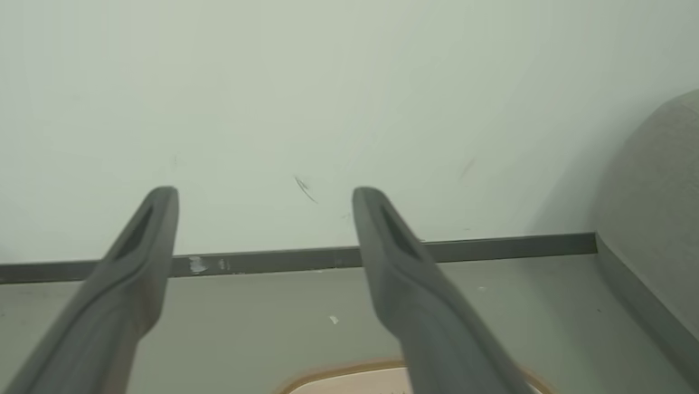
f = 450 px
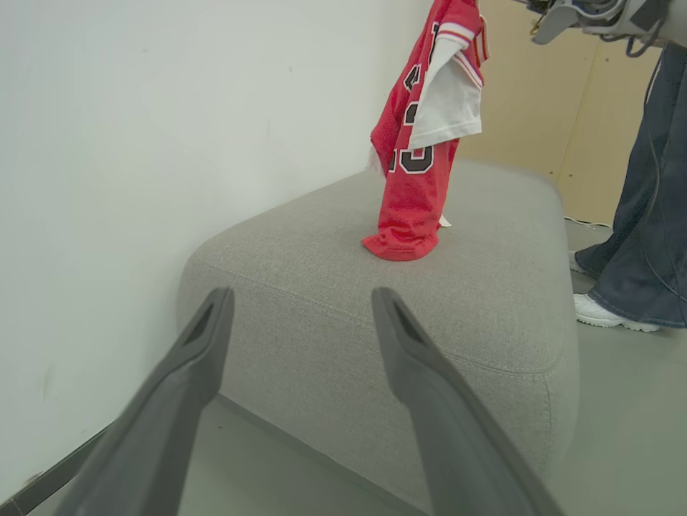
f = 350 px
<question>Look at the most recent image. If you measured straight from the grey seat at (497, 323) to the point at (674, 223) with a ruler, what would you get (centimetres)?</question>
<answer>Looks like 70.3 cm.</answer>
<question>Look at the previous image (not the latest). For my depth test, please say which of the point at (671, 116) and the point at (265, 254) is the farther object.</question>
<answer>The point at (265, 254).</answer>
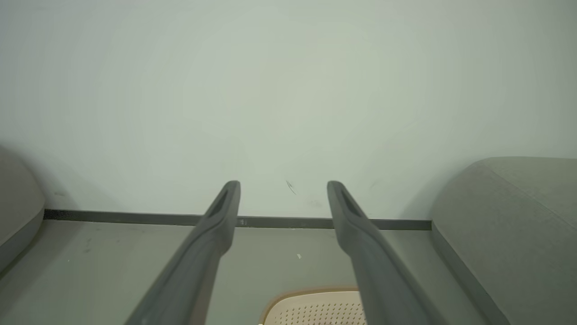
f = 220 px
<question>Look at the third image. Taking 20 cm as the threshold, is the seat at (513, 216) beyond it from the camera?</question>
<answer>Yes</answer>
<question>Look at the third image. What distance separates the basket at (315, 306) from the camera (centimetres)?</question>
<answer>Close to 41.9 cm.</answer>
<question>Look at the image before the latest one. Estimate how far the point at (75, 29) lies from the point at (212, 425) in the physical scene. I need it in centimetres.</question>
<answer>I get 61.3 cm.</answer>
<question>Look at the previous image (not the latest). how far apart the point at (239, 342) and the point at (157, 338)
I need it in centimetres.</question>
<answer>Roughly 21.8 cm in a straight line.</answer>
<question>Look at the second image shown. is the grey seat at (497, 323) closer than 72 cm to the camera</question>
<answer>Yes</answer>
